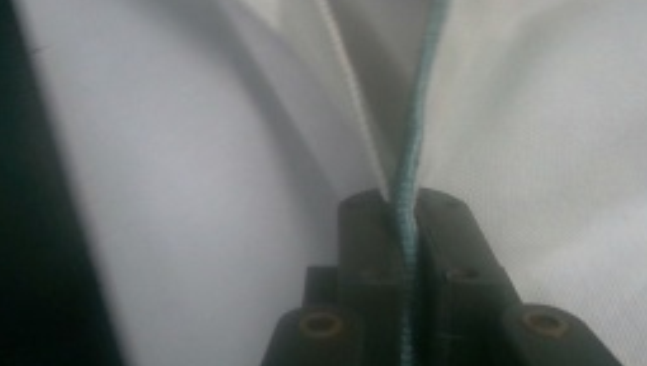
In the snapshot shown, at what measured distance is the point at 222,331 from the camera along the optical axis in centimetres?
13.6

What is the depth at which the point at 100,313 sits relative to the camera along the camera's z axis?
0.14 m

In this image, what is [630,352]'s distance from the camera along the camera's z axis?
13.7cm

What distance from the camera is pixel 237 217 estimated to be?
5.80 inches

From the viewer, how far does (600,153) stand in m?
0.16

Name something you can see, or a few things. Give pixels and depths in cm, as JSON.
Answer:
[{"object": "bag", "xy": [597, 92], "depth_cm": 16.5}]

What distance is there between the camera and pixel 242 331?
0.444 ft

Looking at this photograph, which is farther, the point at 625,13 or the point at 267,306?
the point at 625,13

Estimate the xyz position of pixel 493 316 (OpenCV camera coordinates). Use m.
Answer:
(0.023, 0.018, 0.074)

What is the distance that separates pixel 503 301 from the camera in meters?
0.08

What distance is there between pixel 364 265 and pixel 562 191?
92 mm

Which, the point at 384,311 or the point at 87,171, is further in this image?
the point at 87,171

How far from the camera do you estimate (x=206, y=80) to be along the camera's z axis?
16.5 cm

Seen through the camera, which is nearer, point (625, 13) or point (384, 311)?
point (384, 311)

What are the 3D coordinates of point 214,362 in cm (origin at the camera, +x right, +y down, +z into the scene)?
(-2.6, 4.3, 13.2)

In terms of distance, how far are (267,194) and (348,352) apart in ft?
0.29

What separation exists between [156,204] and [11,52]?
0.233 ft

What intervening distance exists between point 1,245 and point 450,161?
12.2cm
